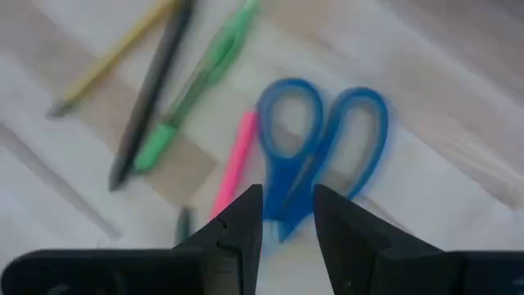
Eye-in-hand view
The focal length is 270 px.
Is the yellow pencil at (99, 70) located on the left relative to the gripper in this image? Yes
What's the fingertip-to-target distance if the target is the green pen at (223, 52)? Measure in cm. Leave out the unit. 10.5
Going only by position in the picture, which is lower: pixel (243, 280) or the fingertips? Pixel (243, 280)
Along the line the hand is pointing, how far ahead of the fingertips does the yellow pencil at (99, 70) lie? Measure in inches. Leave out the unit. 4.2
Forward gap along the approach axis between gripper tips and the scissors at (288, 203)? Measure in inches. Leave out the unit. 1.8
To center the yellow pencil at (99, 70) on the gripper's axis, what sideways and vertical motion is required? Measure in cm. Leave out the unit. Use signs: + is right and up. (-13.1, 4.2)
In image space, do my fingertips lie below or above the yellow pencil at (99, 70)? Below
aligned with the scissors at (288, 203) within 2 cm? No
